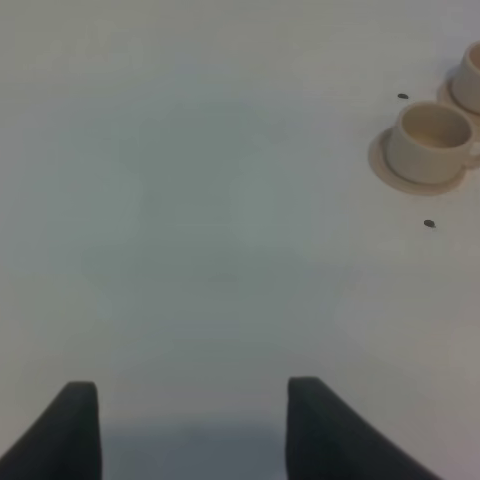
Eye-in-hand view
Prompt: Horizontal alignment with the handle requires moving which way, left or right? Reply in plain English.
Response: For the handle, it's right.

Prompt: Robot, how far forward along the gripper's axis is the handle from your fingertips? No need to be exact. Reply in plain English.
Response: 0.27 meters.

